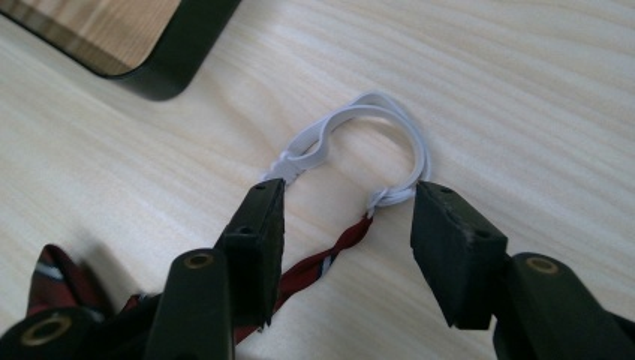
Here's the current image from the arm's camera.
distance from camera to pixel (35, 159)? 0.171 metres
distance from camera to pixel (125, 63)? 0.158 metres
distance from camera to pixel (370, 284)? 0.140 metres
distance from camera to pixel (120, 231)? 0.159 metres
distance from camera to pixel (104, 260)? 0.159 metres
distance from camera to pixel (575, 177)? 0.133 metres
